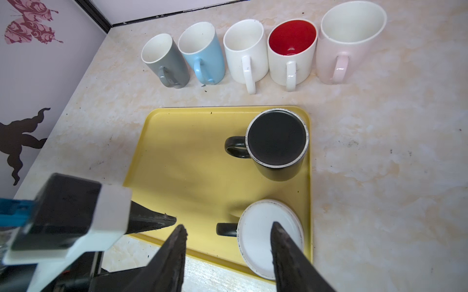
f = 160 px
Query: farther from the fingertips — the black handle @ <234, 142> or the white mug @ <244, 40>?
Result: the white mug
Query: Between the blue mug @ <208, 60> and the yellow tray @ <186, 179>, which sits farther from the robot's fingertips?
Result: the blue mug
